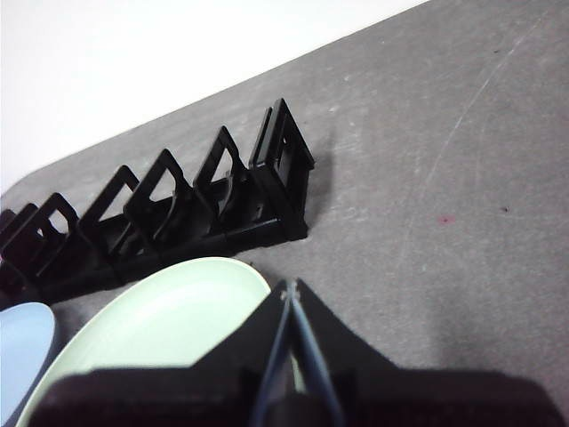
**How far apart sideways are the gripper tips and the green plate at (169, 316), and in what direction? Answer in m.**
left by 0.099

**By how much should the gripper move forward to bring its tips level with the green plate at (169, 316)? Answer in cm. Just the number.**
15.8

